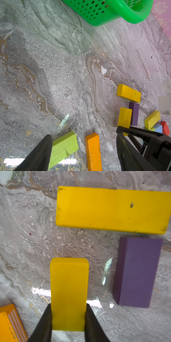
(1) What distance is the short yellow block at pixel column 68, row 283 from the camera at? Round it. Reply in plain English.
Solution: The camera is 0.07 m from the short yellow block at pixel column 68, row 283.
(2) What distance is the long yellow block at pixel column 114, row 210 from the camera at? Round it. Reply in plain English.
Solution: The camera is 0.08 m from the long yellow block at pixel column 114, row 210.
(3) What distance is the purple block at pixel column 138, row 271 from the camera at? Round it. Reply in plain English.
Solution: The camera is 0.09 m from the purple block at pixel column 138, row 271.
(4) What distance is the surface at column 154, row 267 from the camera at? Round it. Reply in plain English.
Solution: The camera is 0.10 m from the surface at column 154, row 267.
